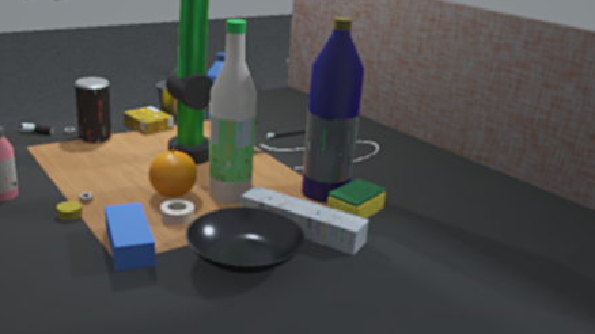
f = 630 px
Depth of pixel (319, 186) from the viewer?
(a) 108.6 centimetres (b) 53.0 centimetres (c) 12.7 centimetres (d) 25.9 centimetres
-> (a)
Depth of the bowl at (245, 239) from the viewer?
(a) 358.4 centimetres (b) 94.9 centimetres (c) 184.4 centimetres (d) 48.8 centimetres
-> (b)
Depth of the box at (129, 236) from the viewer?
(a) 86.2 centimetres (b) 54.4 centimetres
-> (a)
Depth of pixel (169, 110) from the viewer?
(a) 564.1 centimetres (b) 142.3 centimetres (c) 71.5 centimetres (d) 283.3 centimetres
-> (b)
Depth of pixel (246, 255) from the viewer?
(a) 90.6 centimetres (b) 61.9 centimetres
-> (a)
